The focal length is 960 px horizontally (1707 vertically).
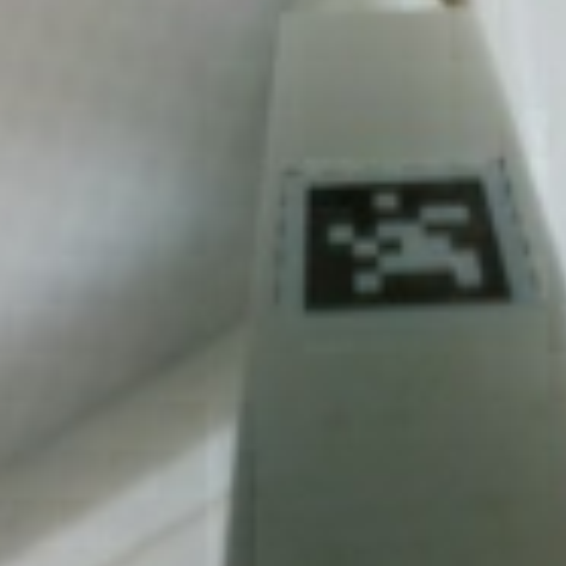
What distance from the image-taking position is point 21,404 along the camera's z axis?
0.19m

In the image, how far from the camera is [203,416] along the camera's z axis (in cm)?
17.6

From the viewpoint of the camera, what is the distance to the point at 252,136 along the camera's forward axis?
185 millimetres

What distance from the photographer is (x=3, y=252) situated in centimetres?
18.8

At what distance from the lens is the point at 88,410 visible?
193mm

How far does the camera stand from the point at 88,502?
0.569 feet

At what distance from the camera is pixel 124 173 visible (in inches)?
7.31

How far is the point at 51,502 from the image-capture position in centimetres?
17.7

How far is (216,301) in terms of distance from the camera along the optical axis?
7.53 inches
